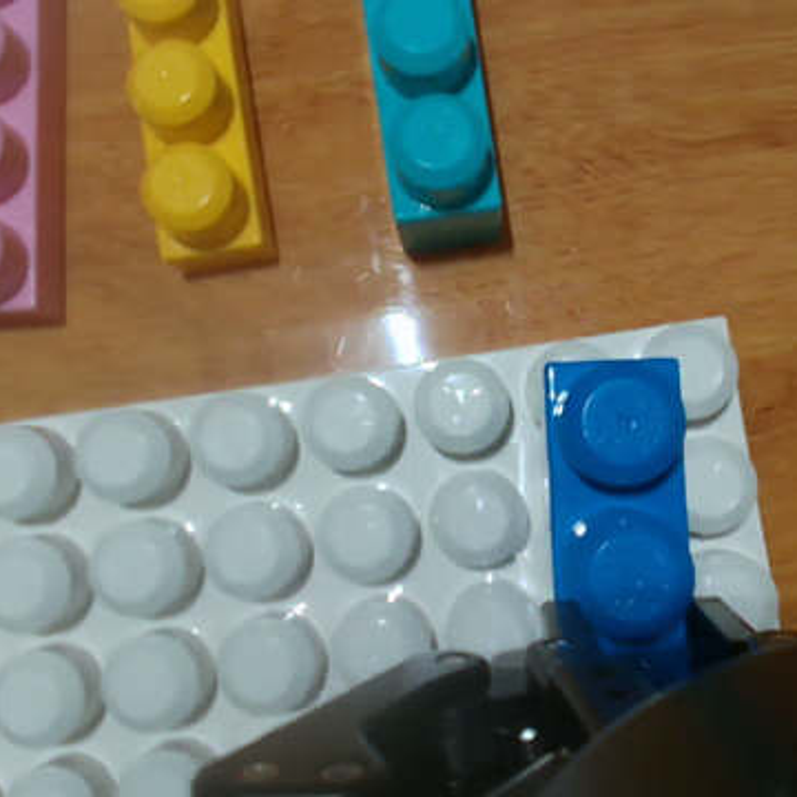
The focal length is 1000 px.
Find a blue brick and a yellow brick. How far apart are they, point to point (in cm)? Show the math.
Blue brick: pixel (423, 45), depth ≈ 26.8 cm
Yellow brick: pixel (173, 87), depth ≈ 28.7 cm
Gap in the image plane ≈ 7.3 cm
Depth gap = 28.7 - 26.8 = 1.9 cm
Total distance = sqrt(gap in the image plane^2 + depth gap^2) = sqrt(7.3^2 + 1.9^2) = 7.5 cm
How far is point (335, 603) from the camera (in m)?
0.286
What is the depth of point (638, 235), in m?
0.318
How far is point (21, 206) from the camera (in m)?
0.306
